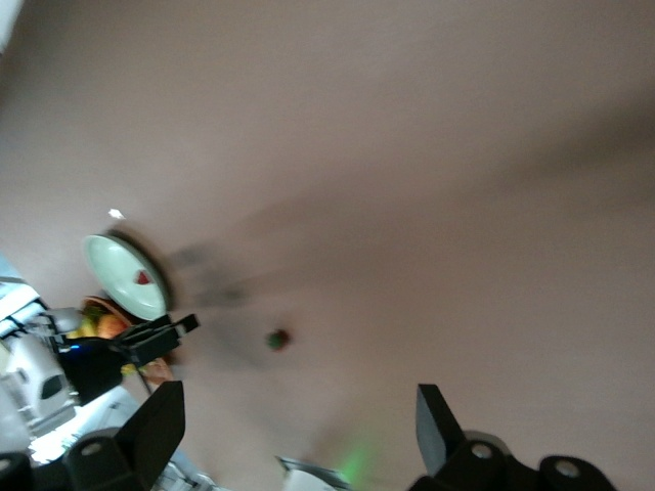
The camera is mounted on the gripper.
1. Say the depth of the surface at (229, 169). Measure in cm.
Around 47.8 cm
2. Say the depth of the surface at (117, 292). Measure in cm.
Around 78.7 cm
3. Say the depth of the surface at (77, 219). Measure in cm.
Around 75.0 cm
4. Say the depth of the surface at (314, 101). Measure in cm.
Around 37.5 cm
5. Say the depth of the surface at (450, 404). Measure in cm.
Around 52.1 cm
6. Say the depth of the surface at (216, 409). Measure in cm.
Around 94.5 cm
